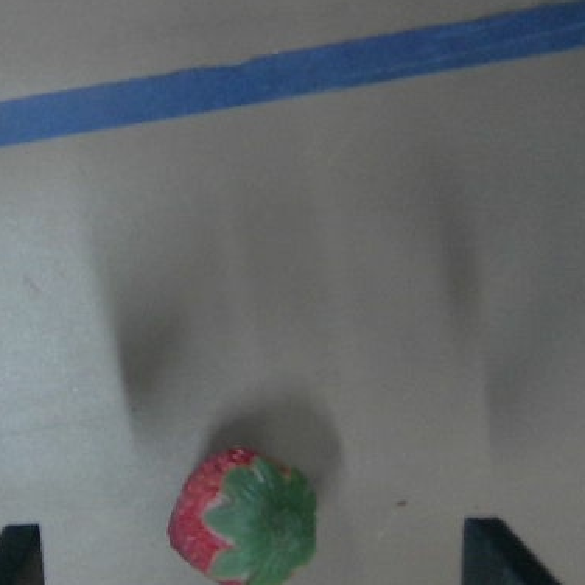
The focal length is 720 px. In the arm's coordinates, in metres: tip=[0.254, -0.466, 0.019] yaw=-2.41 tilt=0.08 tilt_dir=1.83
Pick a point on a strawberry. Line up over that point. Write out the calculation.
Strawberry: pixel (241, 526)
Going straight down, the gripper lands at: (248, 540)
Gap right in the image ≈ -0.001 m
Gap up in the image ≈ 0.005 m
Image right, in the arm's axes = (cos(yaw), sin(yaw)) = (cos(-2.41), sin(-2.41)) = (-0.744, -0.668)
Image up, in the arm's axes = (-sin(yaw), cos(yaw)) = (0.668, -0.744)
Move = gap right × image right + gap up × image up = -0.001 × (-0.744, -0.668) + 0.005 × (0.668, -0.744) = (0.004, -0.003) m
Goal = tip + move = (0.254, -0.466) + (0.004, -0.003) = (0.258, -0.469) m
Distance to move = √(0.004² + (-0.003)²) = 0.005 m
Lined up before the move (within 0.02 m)? 0.005 < 0.02, so yes
